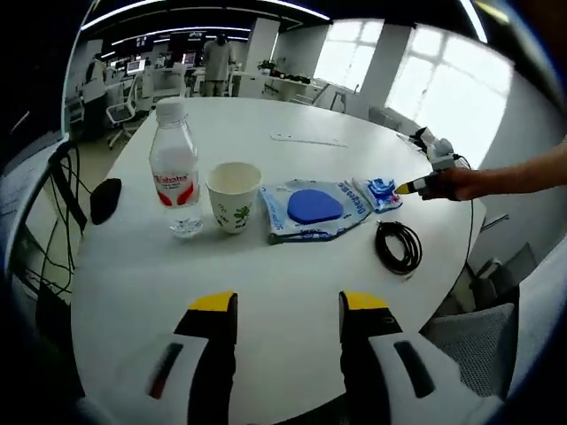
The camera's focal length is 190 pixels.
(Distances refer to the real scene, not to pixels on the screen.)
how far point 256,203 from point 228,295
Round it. Best guess: 0.22 m.
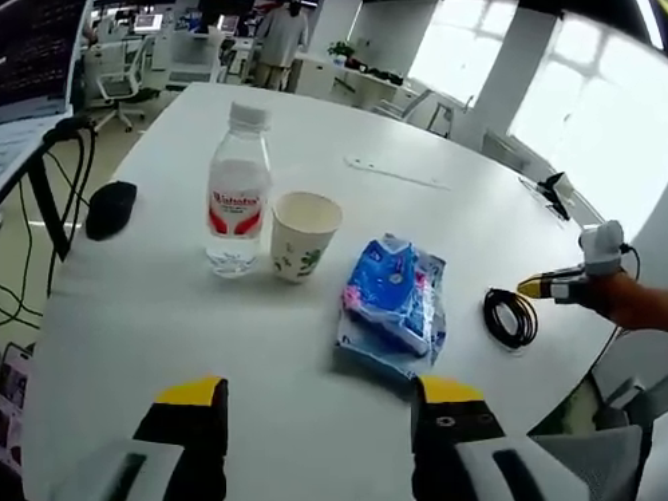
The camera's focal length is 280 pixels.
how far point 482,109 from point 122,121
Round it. Best guess: 3.94 m.
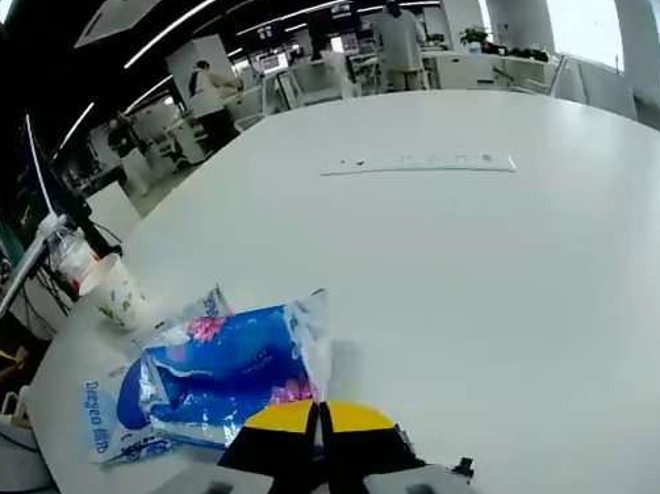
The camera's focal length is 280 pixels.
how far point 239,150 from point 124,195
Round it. Best guess: 1.41 m.
